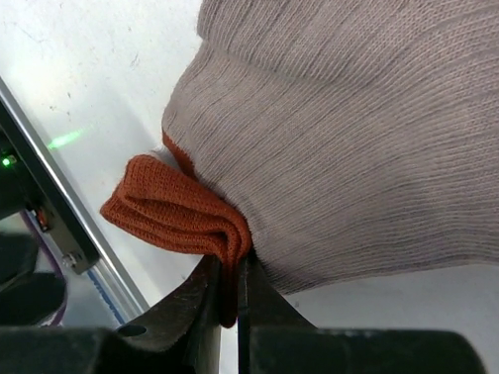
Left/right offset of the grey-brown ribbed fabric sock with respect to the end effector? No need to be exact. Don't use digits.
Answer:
right by three centimetres
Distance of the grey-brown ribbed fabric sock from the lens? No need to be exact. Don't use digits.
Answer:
nine centimetres
